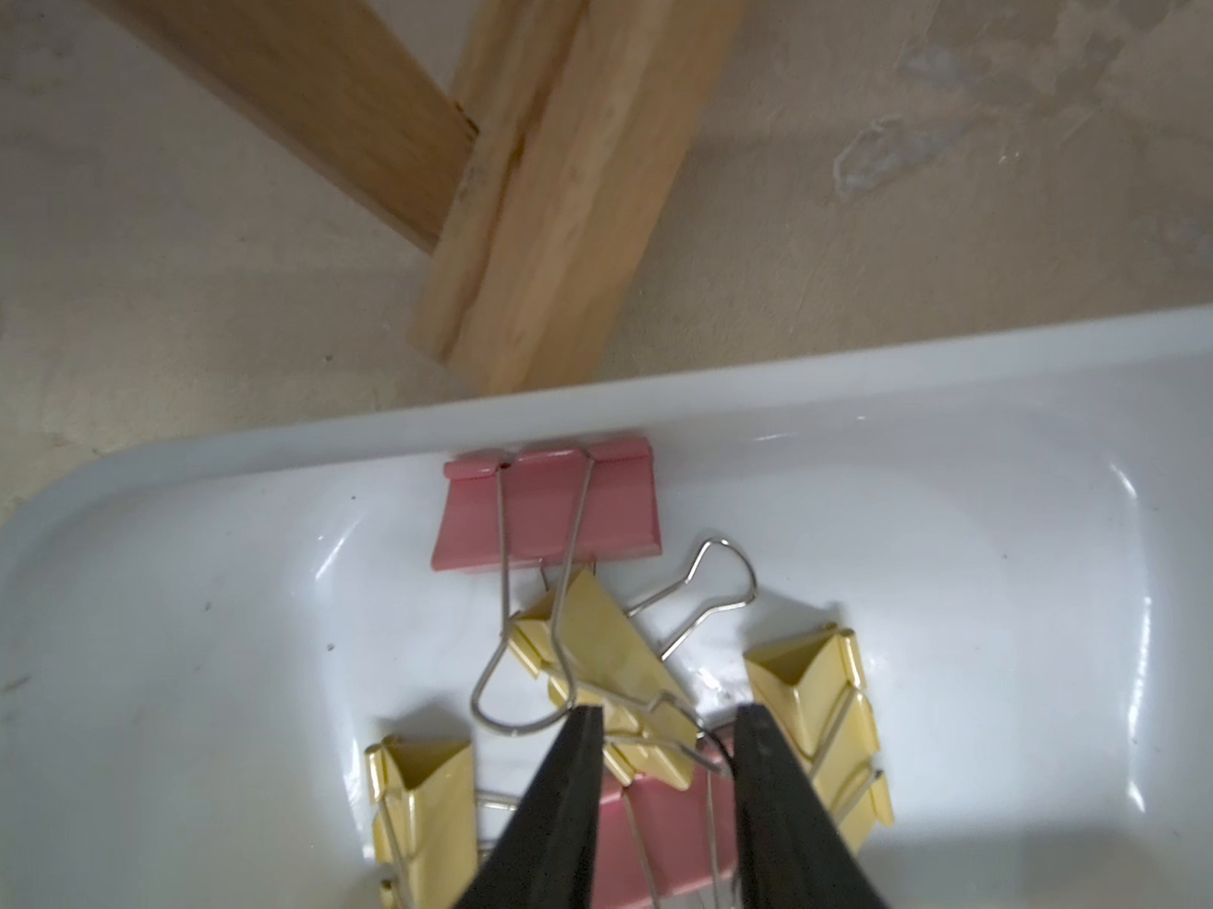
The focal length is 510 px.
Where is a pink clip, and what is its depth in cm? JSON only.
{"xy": [541, 478], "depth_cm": 11.9}
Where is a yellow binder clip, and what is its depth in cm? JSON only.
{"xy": [804, 673], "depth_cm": 12.0}
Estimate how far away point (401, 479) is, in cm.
12.6
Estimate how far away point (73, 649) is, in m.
0.085
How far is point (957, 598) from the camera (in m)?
0.127
